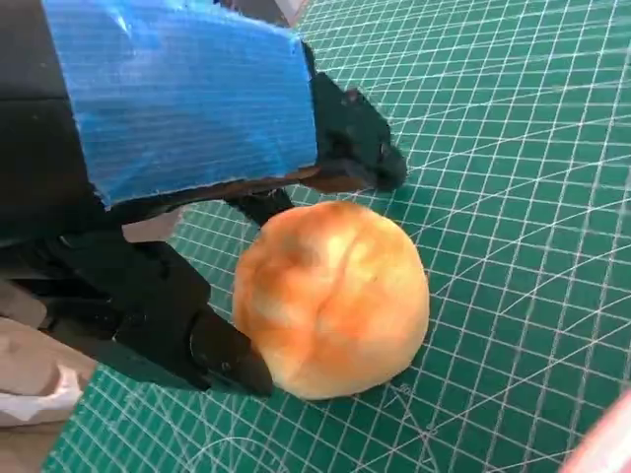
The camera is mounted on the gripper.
Q1. The spot at pixel column 280, row 375 — depth?
A) 119 millimetres B) 59 millimetres C) 240 millimetres
A1. A

Q2. The roll at pixel column 331, row 295 — depth?
A) 28 millimetres B) 117 millimetres C) 14 millimetres D) 58 millimetres
A2. B

Q3. The spot at pixel column 457, row 28 — depth?
A) 103 millimetres B) 212 millimetres
A3. B

